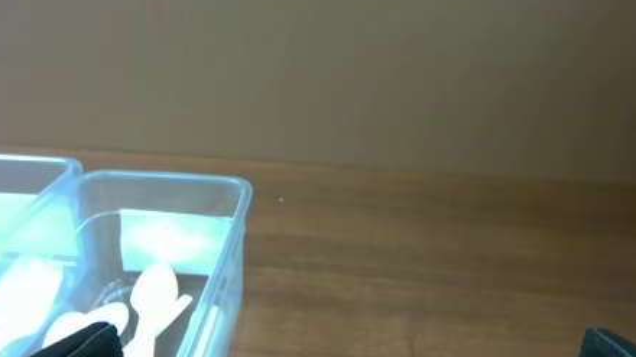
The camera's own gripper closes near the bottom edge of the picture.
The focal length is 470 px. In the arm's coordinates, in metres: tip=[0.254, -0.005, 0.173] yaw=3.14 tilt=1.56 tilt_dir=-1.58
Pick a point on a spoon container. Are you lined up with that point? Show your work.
Spoon container: pixel (227, 257)
Spot straight below the gripper: below the picture
Gap right in the picture ≈ -0.065 m
Gap up in the picture ≈ 0.156 m
Picture right, in the arm's axes = (cos(yaw), sin(yaw)) = (cos(3.14), sin(3.14)) = (-1.000, 0.002)
Picture up, in the arm's axes = (-sin(yaw), cos(yaw)) = (-0.002, -1.000)
Move = gap right * picture right + gap up * picture up = -0.065 * (-1.000, 0.002) + 0.156 * (-0.002, -1.000) = (0.065, -0.156) m
Goal = tip + move = (0.254, -0.005) + (0.065, -0.156) = (0.319, -0.161) m
Distance to move = sqrt(0.065^2 + (-0.156)^2) = 0.169 m
Lined up (within 0.02 m)? 0.169 >= 0.02, so no
